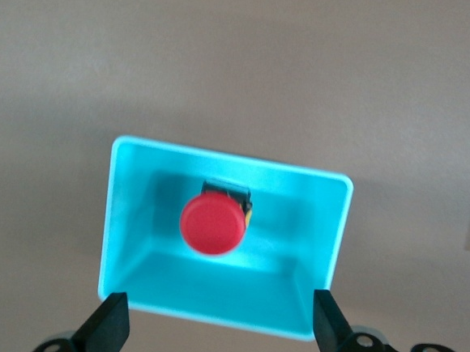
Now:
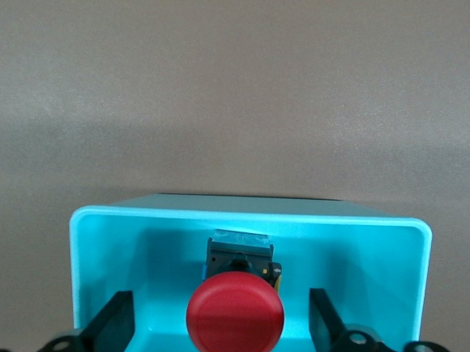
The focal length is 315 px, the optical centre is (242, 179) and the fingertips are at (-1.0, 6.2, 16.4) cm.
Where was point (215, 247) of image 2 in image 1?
[207, 185]
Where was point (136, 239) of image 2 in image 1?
[150, 175]
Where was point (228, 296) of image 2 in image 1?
[210, 208]
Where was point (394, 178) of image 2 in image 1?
[351, 158]
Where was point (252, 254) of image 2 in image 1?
[233, 193]
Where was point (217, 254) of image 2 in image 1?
[208, 189]
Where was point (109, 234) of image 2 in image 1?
[134, 163]
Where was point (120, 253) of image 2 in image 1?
[139, 181]
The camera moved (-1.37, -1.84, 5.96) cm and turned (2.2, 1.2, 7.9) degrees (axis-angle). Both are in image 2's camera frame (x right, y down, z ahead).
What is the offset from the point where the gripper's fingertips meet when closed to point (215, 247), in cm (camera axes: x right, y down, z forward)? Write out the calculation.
In image 1: (207, 185)
Lens distortion: small
With the camera's turn undone = (207, 185) rotated by (-2.2, -1.2, -7.9) degrees = (202, 202)
Disparity in y = 202 − 247 = -45 px
Pixels from centre = 202 − 179 = 23 px
Depth = (focal length × move down − pixels from centre × move ahead) / disparity = (315 × (-1.84) − 23 × 5.96) / (-45) = (-579.6 − 137.08) / (-45) = -716.68 / (-45) = 15.9 cm
Right of the camera = (x − centre x) × depth / focal length = (215 − 242) × 15.9 / 315 = -1.4 cm
Down from the camera = (y − centre y) × depth / focal length = (247 − 179) × 15.9 / 315 = 3.4 cm
Offset = (right, down, depth) − fingertips = (-1.4, 3.4, 15.9) − (-1.0, 6.2, 16.4) = (-0.4, -2.8, -0.5) cm
Between the fingers? no
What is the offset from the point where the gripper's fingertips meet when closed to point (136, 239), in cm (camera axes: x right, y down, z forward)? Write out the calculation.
In image 1: (150, 175)
Lens distortion: small
With the camera's turn undone = (150, 175) rotated by (-2.2, -1.2, -7.9) degrees = (144, 200)
Disparity in y = 200 − 239 = -39 px
Pixels from centre = 200 − 179 = 21 px
Depth = (focal length × move down − pixels from centre × move ahead) / disparity = (315 × (-1.84) − 21 × 5.96) / (-39) = (-579.6 − 125.16) / (-39) = -704.76 / (-39) = 18.1 cm
Right of the camera = (x − centre x) × depth / focal length = (136 − 242) × 18.1 / 315 = -6.1 cm
Down from the camera = (y − centre y) × depth / focal length = (239 − 179) × 18.1 / 315 = 3.4 cm
Offset = (right, down, depth) − fingertips = (-6.1, 3.4, 18.1) − (-1.0, 6.2, 16.4) = (-5.1, -2.8, 1.7) cm
Between the fingers? no
